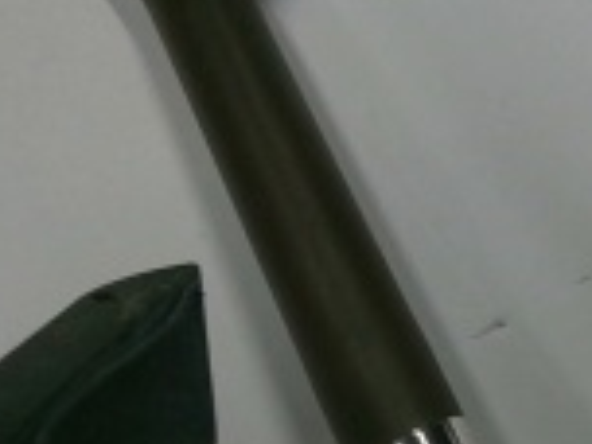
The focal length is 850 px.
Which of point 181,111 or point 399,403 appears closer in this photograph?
point 399,403

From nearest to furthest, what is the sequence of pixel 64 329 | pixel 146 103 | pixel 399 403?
1. pixel 64 329
2. pixel 399 403
3. pixel 146 103

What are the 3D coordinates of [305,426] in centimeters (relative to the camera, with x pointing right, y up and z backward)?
(0.2, -3.4, -14.2)

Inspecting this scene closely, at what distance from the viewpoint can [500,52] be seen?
0.164 metres

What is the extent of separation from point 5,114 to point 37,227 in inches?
0.96

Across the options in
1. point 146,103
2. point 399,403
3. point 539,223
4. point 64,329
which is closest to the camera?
point 64,329

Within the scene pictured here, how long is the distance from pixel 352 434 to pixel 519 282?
41 millimetres

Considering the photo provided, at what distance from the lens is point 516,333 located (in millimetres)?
142

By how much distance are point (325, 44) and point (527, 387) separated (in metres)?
0.078

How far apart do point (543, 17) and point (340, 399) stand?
0.089 meters

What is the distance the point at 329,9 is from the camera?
0.174 metres

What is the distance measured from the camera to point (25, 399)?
72 mm

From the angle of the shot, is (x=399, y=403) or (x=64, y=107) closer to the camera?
(x=399, y=403)

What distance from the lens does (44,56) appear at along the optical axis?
0.178 m

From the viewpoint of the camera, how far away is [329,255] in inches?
5.38

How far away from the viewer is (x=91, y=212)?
16.3 centimetres

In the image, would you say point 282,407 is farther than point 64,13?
No

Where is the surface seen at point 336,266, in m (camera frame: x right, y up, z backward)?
(0.007, -0.007, -0.136)

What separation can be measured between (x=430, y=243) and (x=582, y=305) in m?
0.029

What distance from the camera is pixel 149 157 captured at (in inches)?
6.53

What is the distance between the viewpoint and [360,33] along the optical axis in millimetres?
170

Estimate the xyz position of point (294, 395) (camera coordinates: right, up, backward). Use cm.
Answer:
(0.0, -2.9, -14.4)
